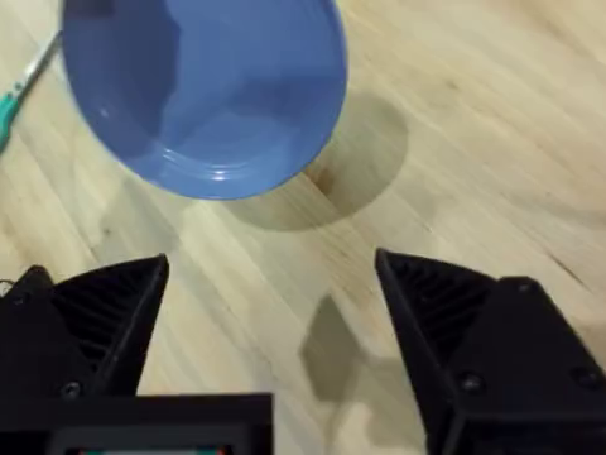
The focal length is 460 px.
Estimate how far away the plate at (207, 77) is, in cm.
29.6
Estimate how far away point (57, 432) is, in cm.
10.0
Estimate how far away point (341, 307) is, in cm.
40.1
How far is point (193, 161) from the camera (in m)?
0.329
